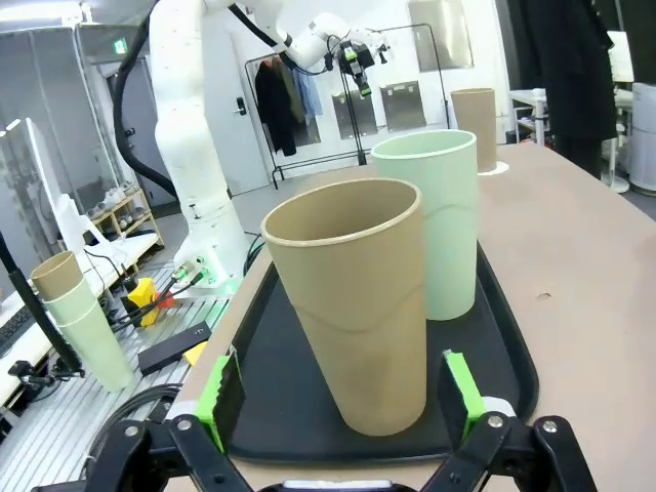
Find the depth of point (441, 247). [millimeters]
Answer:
288 millimeters
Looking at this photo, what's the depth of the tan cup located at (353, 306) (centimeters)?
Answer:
17.7 centimeters
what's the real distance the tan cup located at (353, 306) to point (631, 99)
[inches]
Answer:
129.1 inches
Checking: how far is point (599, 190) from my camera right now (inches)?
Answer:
19.4 inches
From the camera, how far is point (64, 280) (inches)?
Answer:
18.0 inches
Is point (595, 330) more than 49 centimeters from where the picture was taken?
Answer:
No
